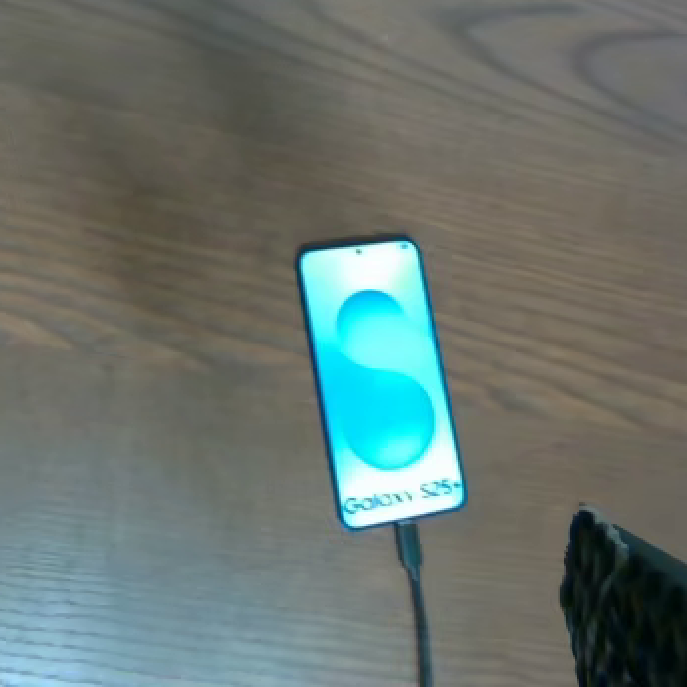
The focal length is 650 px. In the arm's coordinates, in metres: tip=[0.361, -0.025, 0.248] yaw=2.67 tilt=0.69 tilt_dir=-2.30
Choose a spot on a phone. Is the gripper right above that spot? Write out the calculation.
Phone: at (361, 275)
Where the gripper would land: (163, 490)
Gap right in the image ≈ 0.106 m
Gap up in the image ≈ 0.119 m
Image right, in the arm's axes = (cos(yaw), sin(yaw)) = (cos(2.67), sin(2.67)) = (-0.891, 0.454)
Image up, in the arm's axes = (-sin(yaw), cos(yaw)) = (-0.454, -0.891)
Move = gap right × image right + gap up × image up = 0.106 × (-0.891, 0.454) + 0.119 × (-0.454, -0.891) = (-0.148, -0.058) m
New position = tip + move = (0.361, -0.025) + (-0.148, -0.058) = (0.213, -0.083) m
Distance to move = √((-0.148)² + (-0.058)²) = 0.159 m
Lined up (within 0.02 m)? 0.159 ≥ 0.02, so no
